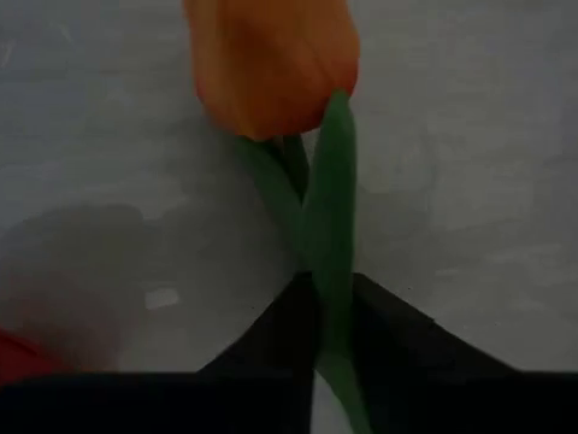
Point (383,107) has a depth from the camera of 10.7cm.
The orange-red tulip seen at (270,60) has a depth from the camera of 7.1cm.
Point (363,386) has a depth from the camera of 8.5cm.
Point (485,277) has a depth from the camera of 12.0cm.
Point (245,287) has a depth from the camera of 10.9cm.
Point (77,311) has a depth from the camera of 10.3cm.
